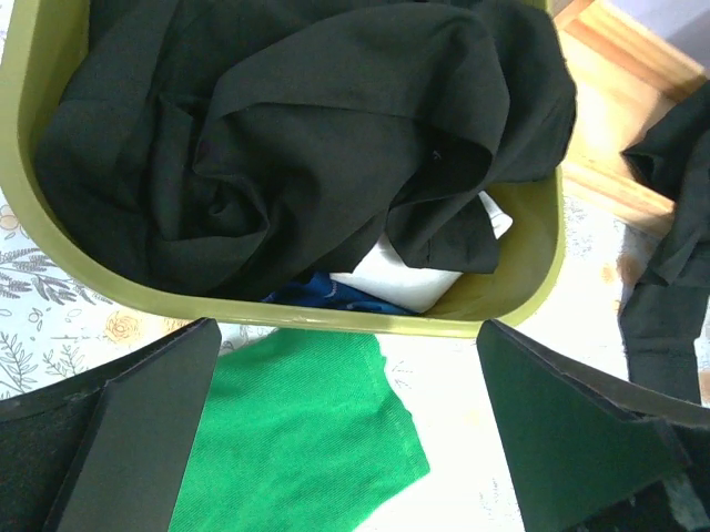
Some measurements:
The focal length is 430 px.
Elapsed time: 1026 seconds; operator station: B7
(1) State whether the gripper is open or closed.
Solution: The gripper is open.
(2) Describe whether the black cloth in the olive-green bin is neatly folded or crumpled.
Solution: The black cloth in the bin is crumpled.
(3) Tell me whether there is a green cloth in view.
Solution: Yes, there is a green cloth in view.
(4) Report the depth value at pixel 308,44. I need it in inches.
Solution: 6.7 inches
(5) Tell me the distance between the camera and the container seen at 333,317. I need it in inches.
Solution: 7.4 inches
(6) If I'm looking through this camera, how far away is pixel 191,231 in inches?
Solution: 7.4 inches
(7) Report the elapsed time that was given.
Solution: The elapsed time is 1026 seconds.
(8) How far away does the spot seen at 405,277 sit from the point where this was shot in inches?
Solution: 10.0 inches
